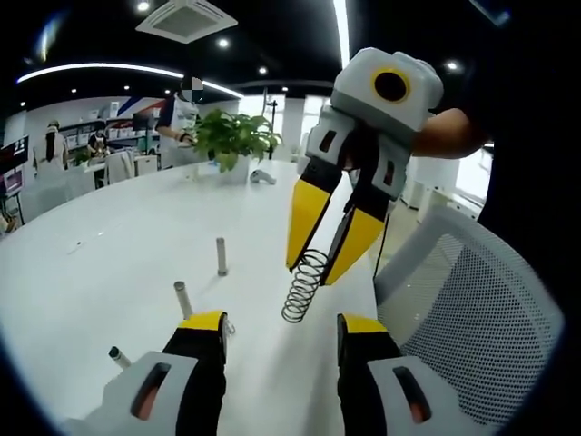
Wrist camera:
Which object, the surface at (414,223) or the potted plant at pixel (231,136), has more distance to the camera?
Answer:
the surface at (414,223)
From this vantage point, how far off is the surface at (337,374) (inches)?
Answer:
~5.6 inches
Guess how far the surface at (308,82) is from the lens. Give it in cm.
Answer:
~356.2 centimeters
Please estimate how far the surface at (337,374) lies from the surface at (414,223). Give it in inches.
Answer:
~150.0 inches
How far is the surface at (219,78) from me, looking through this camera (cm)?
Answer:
~353.5 centimeters
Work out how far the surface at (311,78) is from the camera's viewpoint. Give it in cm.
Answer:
~345.1 centimeters
